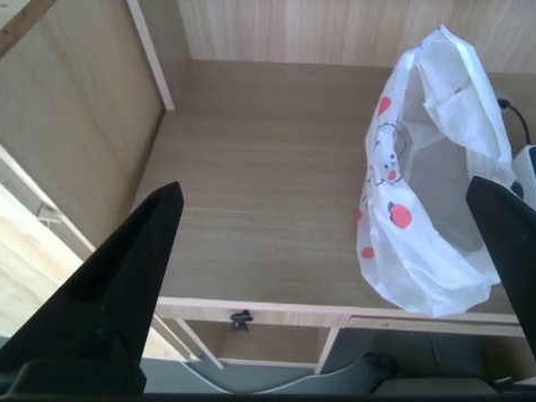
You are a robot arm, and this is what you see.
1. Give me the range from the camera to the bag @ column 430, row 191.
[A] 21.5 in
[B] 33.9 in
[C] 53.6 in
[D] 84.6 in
A
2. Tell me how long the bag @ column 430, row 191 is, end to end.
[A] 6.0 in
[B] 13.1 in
B
